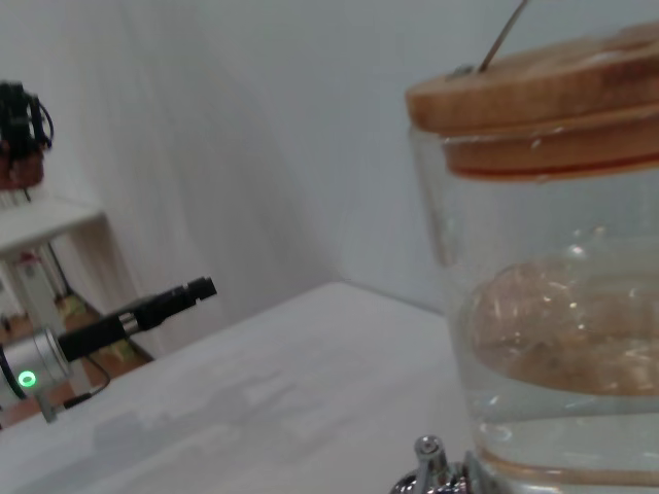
Q1. Pixel x=485, y=92 vs pixel x=179, y=142, which is nearer the lens?
[a] pixel x=179, y=142 [b] pixel x=485, y=92
A1. b

Q2. How far does the camera sit from pixel x=423, y=452?
[a] 44 centimeters [b] 29 centimeters
A2. b

Q3. Which of pixel x=369, y=37 and pixel x=349, y=422 is at the greater distance from the camera?
[a] pixel x=349, y=422 [b] pixel x=369, y=37
A3. b

Q4. How far into the scene is pixel x=160, y=164, counting from the camera?
[a] 104 centimeters [b] 231 centimeters [c] 155 centimeters
A4. c

Q5. Let me know the depth of pixel x=250, y=257.
[a] 46 centimeters [b] 91 centimeters [c] 65 centimeters [d] 129 centimeters
A5. d

Q6. Estimate the distance that separates pixel x=160, y=164 and pixel x=369, y=37.
[a] 93 centimeters [b] 133 centimeters
A6. a

